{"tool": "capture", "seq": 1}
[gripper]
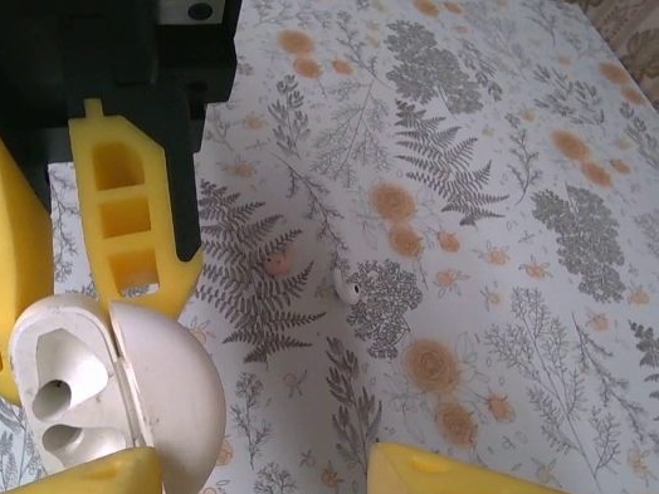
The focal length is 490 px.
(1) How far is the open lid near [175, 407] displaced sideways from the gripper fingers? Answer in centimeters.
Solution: left: 1.8 centimetres
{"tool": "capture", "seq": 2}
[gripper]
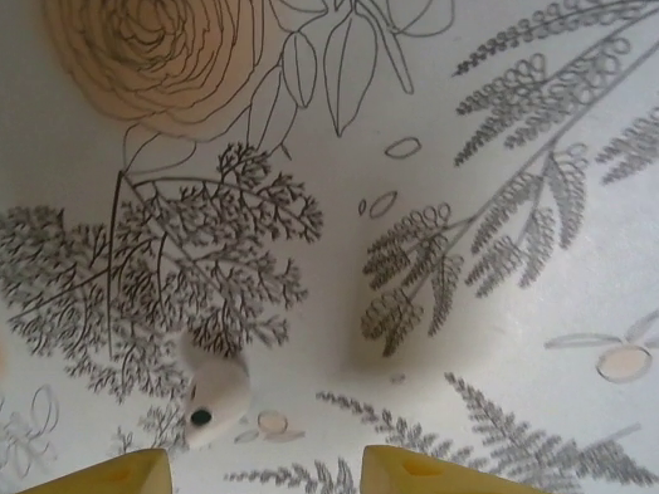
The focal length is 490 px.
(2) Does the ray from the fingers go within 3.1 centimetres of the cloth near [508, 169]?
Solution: no
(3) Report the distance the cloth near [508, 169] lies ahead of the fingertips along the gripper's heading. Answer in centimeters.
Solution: 0.8 centimetres
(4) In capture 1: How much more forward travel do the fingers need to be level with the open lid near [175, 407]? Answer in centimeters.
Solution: 0.6 centimetres
